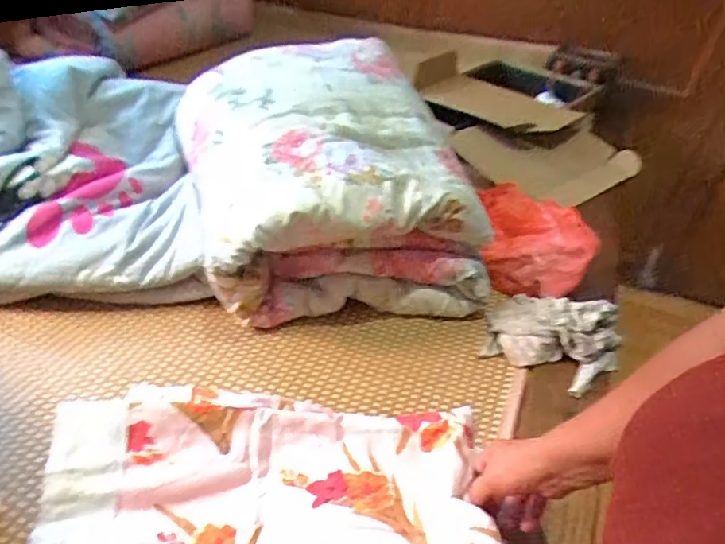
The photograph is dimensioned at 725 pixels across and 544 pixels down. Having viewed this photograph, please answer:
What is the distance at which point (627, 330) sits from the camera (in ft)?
2.696

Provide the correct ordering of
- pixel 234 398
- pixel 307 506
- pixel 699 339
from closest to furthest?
pixel 699 339
pixel 307 506
pixel 234 398

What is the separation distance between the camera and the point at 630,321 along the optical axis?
0.826 metres

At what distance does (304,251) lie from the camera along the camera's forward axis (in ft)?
2.713

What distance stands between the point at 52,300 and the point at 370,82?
632 mm

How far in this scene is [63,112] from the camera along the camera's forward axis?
993 millimetres

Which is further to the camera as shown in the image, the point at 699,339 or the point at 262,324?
the point at 262,324

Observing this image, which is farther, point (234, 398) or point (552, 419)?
point (552, 419)

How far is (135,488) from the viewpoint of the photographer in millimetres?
566

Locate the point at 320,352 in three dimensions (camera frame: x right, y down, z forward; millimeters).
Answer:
(-63, 121, 814)

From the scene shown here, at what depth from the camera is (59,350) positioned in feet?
2.489

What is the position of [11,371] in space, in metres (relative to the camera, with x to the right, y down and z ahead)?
(-0.476, 0.136, 0.722)

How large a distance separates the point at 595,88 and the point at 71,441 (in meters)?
1.693

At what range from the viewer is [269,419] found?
0.629 metres

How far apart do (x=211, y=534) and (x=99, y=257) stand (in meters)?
0.468

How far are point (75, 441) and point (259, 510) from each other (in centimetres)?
21.1

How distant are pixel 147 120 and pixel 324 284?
552 millimetres

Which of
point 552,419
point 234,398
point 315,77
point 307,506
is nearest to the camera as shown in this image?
point 307,506

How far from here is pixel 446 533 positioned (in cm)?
58.4

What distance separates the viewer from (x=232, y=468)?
0.590 metres

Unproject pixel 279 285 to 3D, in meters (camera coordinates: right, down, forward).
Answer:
(-0.132, 0.021, 0.857)

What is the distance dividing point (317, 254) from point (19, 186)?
479 millimetres

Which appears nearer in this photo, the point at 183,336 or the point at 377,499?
the point at 377,499
